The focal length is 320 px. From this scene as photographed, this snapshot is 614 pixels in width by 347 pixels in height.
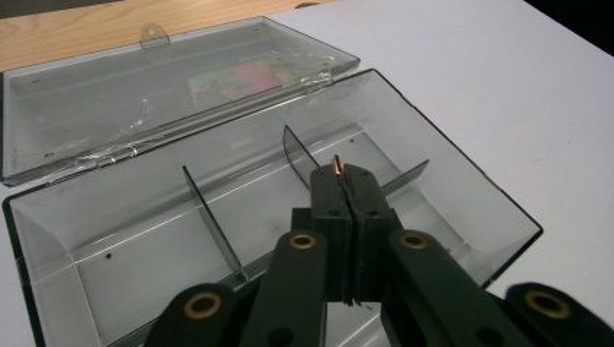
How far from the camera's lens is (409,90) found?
0.832 ft

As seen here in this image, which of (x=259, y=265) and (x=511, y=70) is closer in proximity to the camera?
(x=259, y=265)

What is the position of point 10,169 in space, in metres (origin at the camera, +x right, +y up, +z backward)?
(-0.114, 0.002, -0.120)

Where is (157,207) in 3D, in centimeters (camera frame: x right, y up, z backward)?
(-7.7, -1.7, -16.1)

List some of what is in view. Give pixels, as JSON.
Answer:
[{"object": "open clear plastic divided box", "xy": [217, 217]}, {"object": "small orange-tipped metal pin", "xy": [336, 165]}]

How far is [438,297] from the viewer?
0.178 ft

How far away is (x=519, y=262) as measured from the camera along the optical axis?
0.181 m

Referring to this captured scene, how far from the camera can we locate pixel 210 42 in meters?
0.240

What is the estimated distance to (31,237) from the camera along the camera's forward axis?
11.2cm

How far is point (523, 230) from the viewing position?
148 millimetres

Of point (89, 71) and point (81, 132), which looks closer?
point (81, 132)

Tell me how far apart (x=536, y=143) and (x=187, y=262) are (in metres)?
0.260

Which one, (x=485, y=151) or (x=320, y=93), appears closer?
(x=320, y=93)

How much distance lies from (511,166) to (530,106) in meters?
0.082

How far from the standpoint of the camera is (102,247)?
14.8cm

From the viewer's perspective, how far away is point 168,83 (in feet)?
0.690

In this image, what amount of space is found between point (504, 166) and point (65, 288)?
0.260 meters

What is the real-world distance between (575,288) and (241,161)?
204 mm
